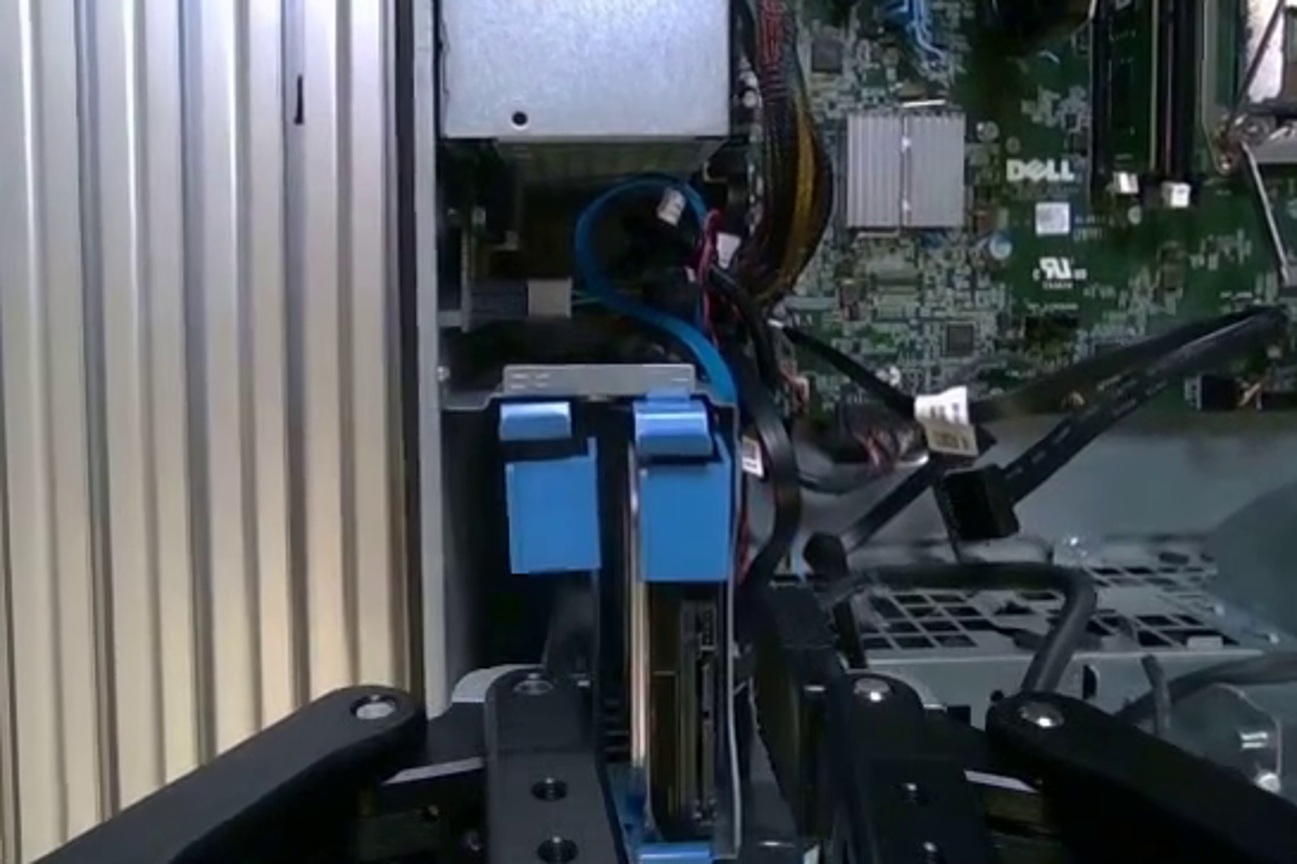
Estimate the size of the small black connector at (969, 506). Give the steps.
Actual span ≈ 1.4 cm
Opposite edges: (943, 514), (1012, 495)
Apparent span = √((1012 - 943)² + (514 - 495)²) = 72 px
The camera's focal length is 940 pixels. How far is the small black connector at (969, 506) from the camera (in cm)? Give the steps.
Depth = focal length × actual span / apparent span = 940 × 1.4 / 72 = 18.3 cm
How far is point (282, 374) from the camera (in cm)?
36.8
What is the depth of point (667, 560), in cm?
21.0
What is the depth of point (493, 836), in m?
0.08
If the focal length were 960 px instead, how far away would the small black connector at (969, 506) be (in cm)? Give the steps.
Depth = focal length × actual span / apparent span = 960 × 1.4 / 72 = 18.7 cm
